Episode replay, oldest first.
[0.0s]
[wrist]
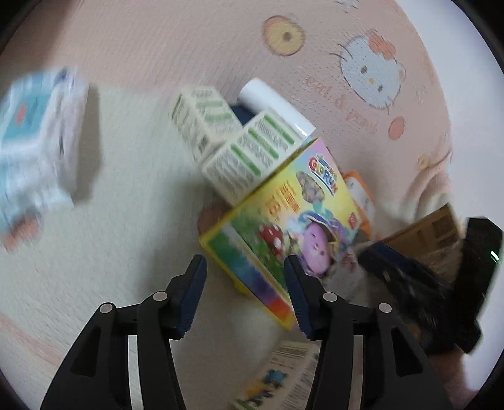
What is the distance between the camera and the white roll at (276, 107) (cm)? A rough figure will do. Roughly 20cm.
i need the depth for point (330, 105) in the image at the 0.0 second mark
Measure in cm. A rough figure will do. Roughly 29cm.
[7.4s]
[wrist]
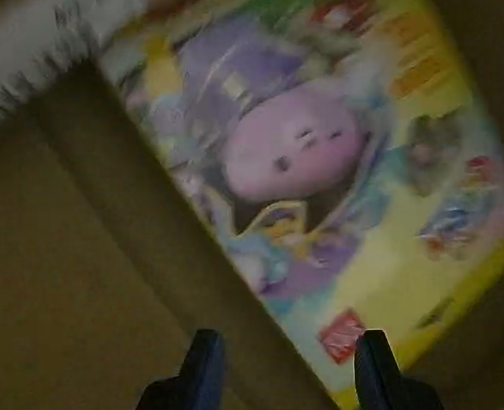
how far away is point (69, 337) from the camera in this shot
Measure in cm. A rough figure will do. Roughly 19cm.
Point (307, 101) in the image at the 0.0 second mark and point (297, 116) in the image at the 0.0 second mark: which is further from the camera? Point (307, 101) in the image at the 0.0 second mark.
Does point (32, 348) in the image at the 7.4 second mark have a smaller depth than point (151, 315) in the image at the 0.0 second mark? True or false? False.
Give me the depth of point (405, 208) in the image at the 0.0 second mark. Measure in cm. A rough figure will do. Roughly 48cm.
